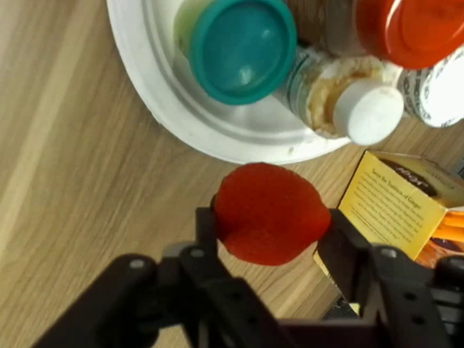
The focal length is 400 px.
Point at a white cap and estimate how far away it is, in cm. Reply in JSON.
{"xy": [369, 106], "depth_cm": 16.2}
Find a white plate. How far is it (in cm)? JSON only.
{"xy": [249, 133], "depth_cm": 25.4}
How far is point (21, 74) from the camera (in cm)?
20.9
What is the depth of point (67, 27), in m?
0.20
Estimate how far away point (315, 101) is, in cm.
17.8
